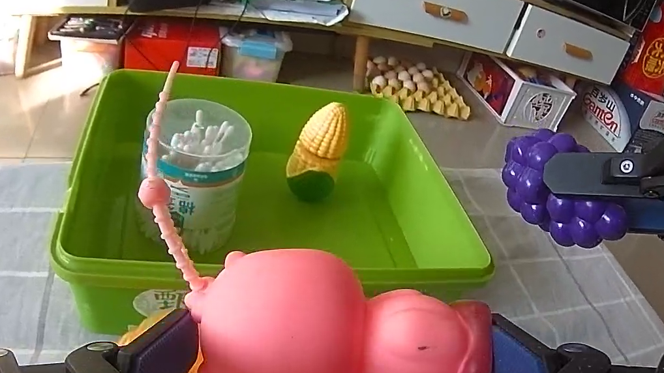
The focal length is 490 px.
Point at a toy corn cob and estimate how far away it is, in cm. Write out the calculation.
Pixel: (322, 143)
Opposite edges: (296, 144), (342, 158)
Size in pixels = sqrt((342 - 296)**2 + (158 - 144)**2) = 48 px
Actual size ~ 3.5 cm
Depth = focal length * actual size / size in pixels = 490 * 3.5 / 48 = 35.7 cm
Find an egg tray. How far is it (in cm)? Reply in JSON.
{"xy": [420, 87], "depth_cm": 135.0}
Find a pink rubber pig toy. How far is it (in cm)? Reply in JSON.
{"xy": [289, 334], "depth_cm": 12.8}
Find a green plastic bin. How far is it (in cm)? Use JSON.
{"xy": [394, 219], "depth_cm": 40.4}
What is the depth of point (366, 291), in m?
0.264
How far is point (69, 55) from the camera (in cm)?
98.7
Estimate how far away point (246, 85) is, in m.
0.382
